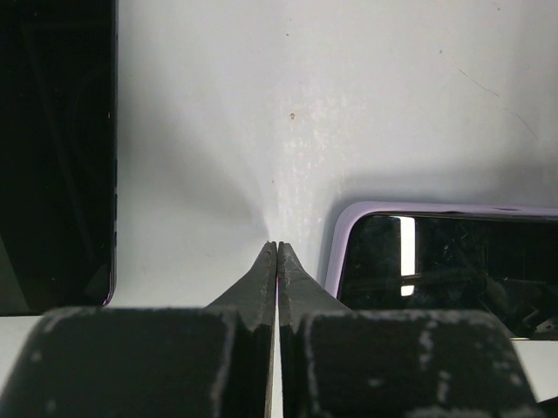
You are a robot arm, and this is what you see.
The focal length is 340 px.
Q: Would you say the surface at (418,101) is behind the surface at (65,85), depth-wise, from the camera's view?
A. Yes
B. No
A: A. Yes
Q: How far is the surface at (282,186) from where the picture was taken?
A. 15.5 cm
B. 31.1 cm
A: A. 15.5 cm
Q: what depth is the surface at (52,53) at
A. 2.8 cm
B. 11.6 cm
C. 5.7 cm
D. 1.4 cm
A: B. 11.6 cm
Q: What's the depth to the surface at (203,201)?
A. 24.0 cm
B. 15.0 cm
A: B. 15.0 cm
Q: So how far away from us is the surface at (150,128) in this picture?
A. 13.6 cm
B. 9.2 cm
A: A. 13.6 cm
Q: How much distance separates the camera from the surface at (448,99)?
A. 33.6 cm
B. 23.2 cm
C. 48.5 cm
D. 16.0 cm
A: D. 16.0 cm
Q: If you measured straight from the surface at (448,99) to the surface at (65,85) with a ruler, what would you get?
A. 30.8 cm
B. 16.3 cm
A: B. 16.3 cm
